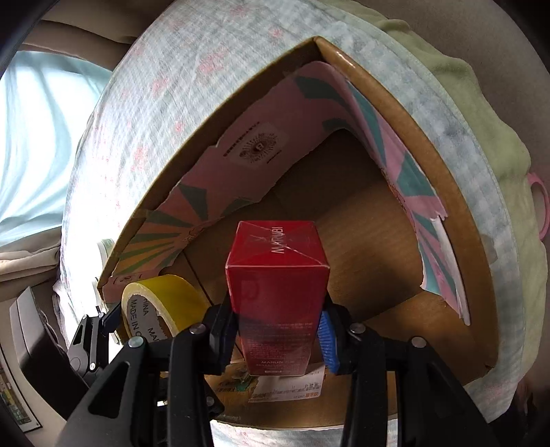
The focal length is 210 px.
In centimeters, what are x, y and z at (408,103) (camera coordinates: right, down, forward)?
(10.7, -10.6, 11.9)

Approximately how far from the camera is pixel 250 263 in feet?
0.28

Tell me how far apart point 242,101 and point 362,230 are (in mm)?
121

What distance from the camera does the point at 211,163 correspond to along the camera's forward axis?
0.10 metres

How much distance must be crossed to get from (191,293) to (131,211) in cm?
22.9

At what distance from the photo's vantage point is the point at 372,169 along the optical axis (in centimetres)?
13.9

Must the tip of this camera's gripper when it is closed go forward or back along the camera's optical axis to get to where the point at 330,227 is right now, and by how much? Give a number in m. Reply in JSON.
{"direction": "forward", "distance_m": 0.032}

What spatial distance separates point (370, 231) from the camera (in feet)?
0.48

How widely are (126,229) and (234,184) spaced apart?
3.41 inches

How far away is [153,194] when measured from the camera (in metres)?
0.11

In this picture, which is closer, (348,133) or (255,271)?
(255,271)

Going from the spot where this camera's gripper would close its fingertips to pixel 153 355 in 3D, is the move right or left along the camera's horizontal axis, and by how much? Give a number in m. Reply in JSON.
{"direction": "left", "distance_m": 0.050}

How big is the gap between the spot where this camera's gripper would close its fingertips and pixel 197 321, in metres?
0.07

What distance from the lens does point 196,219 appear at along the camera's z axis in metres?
0.17

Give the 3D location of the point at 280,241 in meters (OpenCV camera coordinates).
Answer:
(0.002, 0.003, 0.097)

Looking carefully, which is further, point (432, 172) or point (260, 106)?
point (260, 106)

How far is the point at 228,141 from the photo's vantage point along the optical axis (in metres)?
0.10

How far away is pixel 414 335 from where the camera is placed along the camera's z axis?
3.88 inches

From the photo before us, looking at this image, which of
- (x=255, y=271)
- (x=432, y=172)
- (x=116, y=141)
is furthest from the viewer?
(x=116, y=141)

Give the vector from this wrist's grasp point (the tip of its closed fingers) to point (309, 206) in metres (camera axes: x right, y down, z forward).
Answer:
(0.026, -0.059, 0.036)

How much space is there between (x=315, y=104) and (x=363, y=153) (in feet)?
0.20

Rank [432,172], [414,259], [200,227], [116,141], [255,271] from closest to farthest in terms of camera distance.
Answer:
[432,172], [255,271], [414,259], [200,227], [116,141]

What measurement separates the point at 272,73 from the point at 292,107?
0.088 feet

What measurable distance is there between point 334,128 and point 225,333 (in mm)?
145

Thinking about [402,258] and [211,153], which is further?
[402,258]

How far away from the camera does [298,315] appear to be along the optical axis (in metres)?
0.10

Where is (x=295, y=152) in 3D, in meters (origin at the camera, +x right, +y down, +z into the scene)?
(0.015, -0.059, 0.142)
